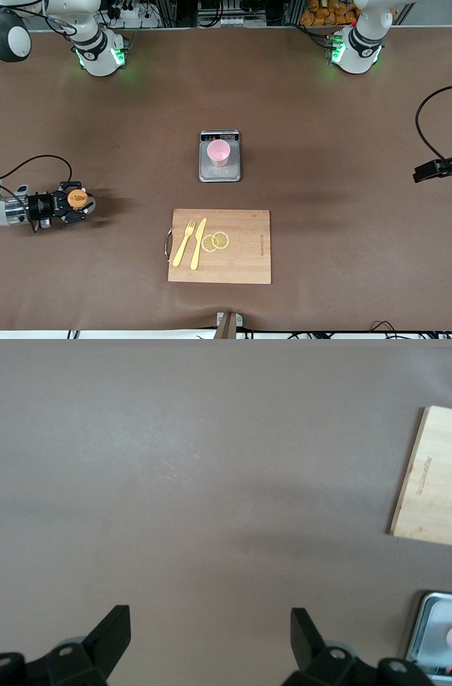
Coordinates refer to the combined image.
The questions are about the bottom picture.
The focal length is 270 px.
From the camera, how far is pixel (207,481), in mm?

roughly 507 mm

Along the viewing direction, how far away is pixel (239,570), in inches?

roughly 21.4 in

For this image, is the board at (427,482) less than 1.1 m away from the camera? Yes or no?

yes

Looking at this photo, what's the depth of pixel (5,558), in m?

roughly 0.522 m

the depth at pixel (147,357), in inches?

roughly 18.2 in

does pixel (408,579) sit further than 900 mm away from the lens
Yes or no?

no

